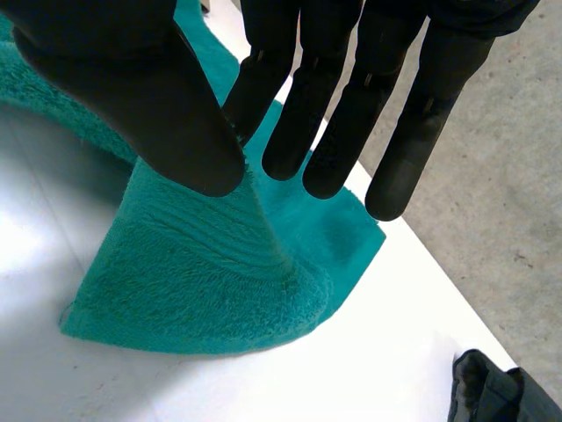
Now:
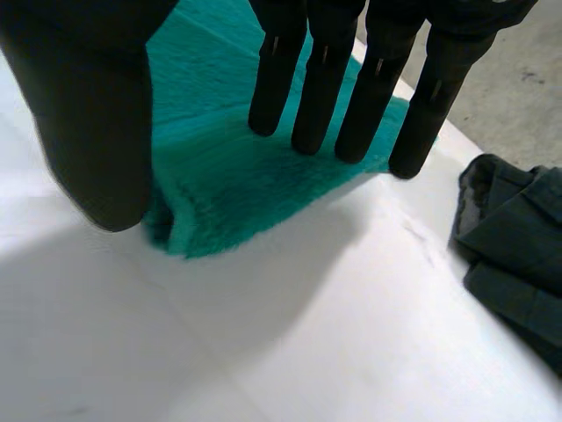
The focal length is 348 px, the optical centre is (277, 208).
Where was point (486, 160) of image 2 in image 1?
[479, 356]
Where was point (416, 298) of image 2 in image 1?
out of view
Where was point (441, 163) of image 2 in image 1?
[439, 346]
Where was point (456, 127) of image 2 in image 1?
[452, 282]
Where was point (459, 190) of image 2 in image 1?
[453, 381]
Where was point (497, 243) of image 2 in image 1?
out of view
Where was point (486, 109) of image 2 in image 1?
[481, 275]
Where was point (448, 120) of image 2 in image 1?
[446, 275]
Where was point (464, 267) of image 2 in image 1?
out of view
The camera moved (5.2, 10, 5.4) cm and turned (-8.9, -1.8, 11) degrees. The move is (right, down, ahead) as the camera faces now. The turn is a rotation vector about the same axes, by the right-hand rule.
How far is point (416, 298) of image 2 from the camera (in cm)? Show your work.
Same point in image 1: out of view, so can't triangulate
Estimated depth ≈ 18.0 cm
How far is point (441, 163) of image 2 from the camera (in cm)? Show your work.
Same point in image 1: (439, 346)
Lens distortion: small
Corrected for the turn = (439, 346) rotated by (8.9, 1.8, -11) degrees = (463, 256)
Disparity in y = 256 - 163 = 93 px
Pixels from centre = 256 - 208 = 48 px
Depth = (focal length × move down - pixels from centre × move ahead) / disparity = (348 × 10 - 48 × 5.4) / 93 = (3480 - 259.2) / 93 = 3220.8 / 93 = 34.6 cm
